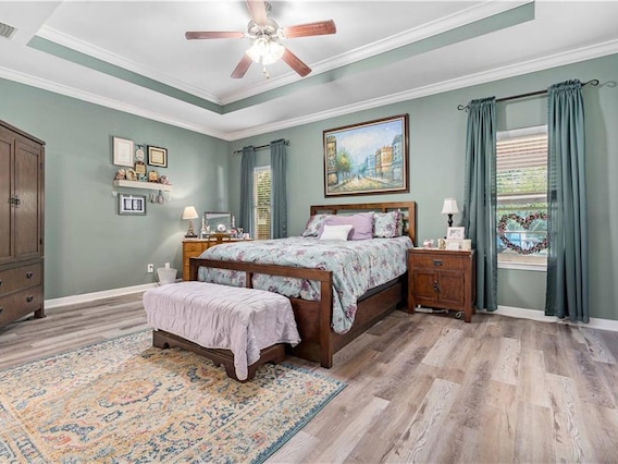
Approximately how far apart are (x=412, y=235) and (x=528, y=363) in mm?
2108

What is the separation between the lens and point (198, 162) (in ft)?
19.3

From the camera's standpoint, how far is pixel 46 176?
4.03 meters

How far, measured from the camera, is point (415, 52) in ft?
10.8

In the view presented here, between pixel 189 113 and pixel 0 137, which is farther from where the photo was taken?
pixel 189 113

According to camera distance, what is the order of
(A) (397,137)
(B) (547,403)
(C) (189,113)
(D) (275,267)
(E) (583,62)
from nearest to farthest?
(B) (547,403)
(D) (275,267)
(E) (583,62)
(A) (397,137)
(C) (189,113)

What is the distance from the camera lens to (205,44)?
11.7 feet

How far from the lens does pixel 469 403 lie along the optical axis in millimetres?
1803

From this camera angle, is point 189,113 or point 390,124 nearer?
point 390,124

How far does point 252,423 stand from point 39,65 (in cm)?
443

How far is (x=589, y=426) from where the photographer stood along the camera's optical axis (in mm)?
1572

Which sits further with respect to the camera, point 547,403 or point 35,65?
point 35,65

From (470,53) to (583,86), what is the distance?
120 cm

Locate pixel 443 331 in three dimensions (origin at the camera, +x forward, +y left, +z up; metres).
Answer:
(3.02, -1.33, -0.98)

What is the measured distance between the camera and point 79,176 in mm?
4335

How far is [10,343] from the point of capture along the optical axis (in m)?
2.84

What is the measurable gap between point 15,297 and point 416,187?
4.68 m

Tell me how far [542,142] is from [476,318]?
211cm

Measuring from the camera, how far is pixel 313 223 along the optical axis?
4695 mm

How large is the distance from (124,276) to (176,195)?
1.56m

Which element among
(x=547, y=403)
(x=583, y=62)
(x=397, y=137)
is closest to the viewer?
(x=547, y=403)

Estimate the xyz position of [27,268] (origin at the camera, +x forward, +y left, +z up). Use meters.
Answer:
(3.37, 2.98, -0.39)

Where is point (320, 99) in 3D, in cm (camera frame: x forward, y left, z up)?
(452, -17, 193)
